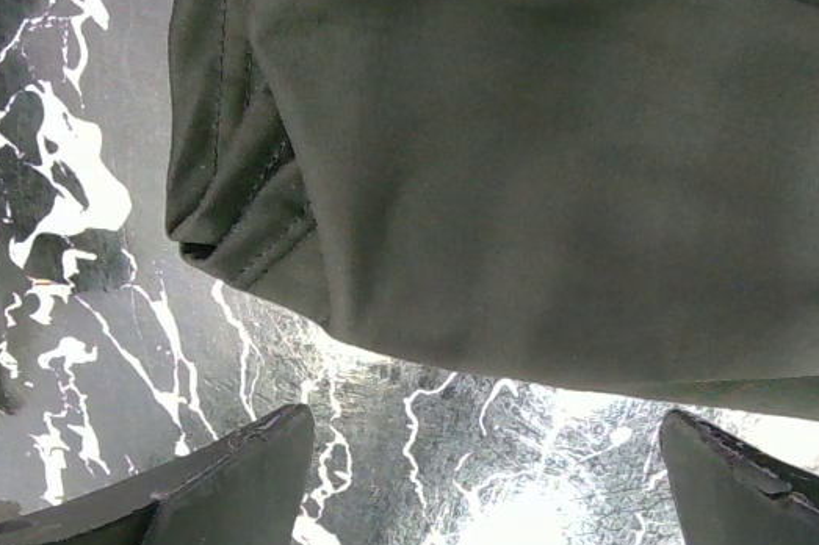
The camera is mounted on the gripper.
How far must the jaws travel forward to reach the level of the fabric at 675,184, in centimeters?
approximately 5 cm

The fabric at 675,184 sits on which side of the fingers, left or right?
right

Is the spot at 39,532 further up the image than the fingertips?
no

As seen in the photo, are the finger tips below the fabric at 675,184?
yes

